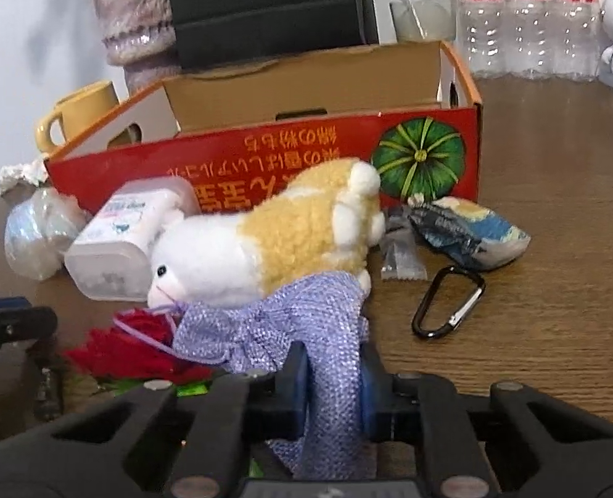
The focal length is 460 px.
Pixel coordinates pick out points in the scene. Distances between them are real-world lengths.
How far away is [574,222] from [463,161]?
83 millimetres

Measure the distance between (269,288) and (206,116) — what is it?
0.375 meters

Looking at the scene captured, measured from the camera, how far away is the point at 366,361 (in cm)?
11.7

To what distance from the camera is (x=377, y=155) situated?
27.5 centimetres

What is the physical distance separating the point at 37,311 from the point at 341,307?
18.7 cm

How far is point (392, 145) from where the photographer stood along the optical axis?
10.60 inches

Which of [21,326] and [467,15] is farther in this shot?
[467,15]

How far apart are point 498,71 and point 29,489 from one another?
628 millimetres

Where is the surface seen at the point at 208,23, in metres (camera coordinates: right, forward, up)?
(-0.131, 0.538, 0.291)

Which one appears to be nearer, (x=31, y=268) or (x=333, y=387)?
(x=333, y=387)

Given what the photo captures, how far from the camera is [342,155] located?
280 mm

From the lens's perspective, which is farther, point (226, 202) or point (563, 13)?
point (563, 13)

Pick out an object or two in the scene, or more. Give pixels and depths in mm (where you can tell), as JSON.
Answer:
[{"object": "red fabric rose", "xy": [134, 350], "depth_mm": 174}, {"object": "lilac knitted drawstring pouch", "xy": [295, 331], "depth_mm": 141}, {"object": "black carabiner", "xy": [449, 303], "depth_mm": 220}, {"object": "blue patterned pouch", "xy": [473, 229], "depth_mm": 227}, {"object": "clear wrapper", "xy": [403, 260]}]

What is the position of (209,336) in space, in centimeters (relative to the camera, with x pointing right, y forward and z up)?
(-3.7, 17.0, -3.3)

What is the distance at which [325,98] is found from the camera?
482 millimetres

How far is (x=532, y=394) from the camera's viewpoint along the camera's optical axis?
0.081 m

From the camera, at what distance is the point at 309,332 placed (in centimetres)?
13.7

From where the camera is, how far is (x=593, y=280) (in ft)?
0.692
